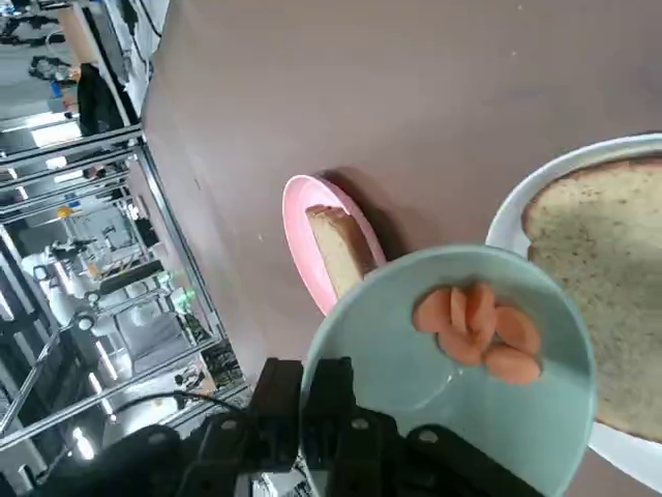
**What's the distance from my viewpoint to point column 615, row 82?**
17.0 centimeters

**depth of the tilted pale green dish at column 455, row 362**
18.3 centimeters

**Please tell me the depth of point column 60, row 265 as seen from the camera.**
281.5 centimeters

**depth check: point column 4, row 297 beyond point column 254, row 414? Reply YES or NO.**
YES

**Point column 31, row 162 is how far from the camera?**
135.1 centimeters

